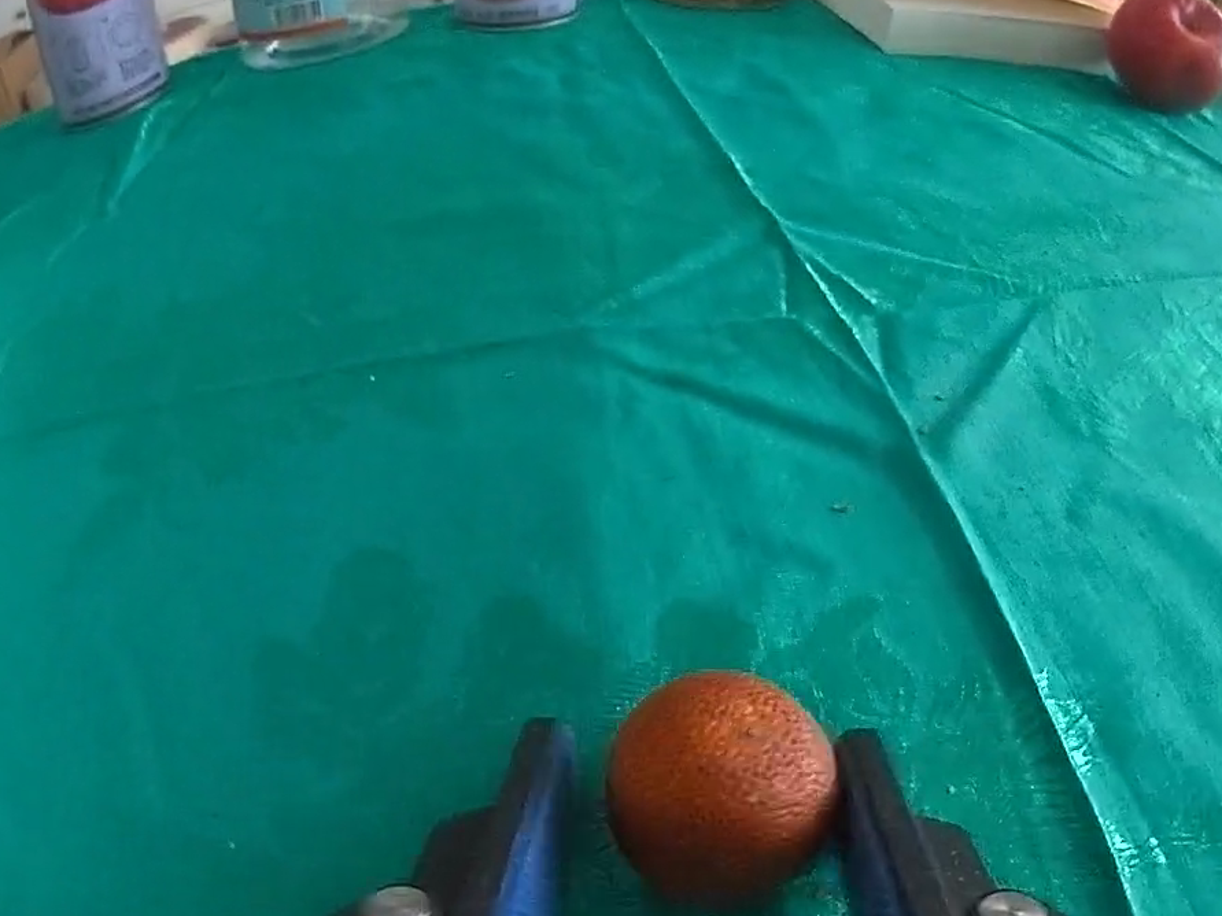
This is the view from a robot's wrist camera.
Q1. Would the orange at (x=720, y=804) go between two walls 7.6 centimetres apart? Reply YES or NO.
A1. YES

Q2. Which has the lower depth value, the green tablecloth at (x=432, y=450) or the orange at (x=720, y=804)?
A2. the orange

